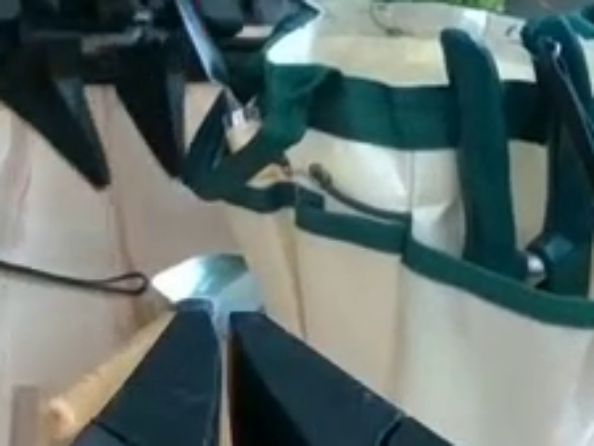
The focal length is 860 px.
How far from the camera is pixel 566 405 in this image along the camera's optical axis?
0.287m

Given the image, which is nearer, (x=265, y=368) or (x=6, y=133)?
(x=265, y=368)

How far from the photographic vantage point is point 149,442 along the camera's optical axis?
70 mm

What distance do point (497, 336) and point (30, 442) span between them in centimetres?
18.0

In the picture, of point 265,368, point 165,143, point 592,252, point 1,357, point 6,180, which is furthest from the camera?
point 6,180

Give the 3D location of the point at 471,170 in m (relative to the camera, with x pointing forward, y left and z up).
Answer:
(0.265, -0.050, 0.016)

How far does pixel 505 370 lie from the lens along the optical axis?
0.278 meters

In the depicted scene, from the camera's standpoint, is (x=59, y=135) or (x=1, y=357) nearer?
(x=1, y=357)

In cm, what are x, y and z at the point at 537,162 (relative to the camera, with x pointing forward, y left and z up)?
(28.0, -7.2, 1.9)

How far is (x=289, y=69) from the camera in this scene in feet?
0.925

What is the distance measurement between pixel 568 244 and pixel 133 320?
0.213m

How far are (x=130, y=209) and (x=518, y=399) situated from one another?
0.950 ft

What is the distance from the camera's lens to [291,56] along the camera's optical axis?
324 mm

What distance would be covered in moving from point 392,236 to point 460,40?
6.2cm

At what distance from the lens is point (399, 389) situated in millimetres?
292

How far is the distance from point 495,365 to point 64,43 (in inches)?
9.59

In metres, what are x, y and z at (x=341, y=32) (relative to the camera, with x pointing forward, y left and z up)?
(0.397, -0.019, 0.086)

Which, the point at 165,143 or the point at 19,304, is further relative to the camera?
the point at 165,143

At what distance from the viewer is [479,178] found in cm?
26.4

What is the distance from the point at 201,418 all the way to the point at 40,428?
281 millimetres

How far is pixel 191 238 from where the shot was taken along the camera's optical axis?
486 mm

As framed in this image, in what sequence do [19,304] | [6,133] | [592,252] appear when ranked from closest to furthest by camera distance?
1. [592,252]
2. [19,304]
3. [6,133]

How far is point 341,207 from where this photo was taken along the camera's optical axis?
281 millimetres
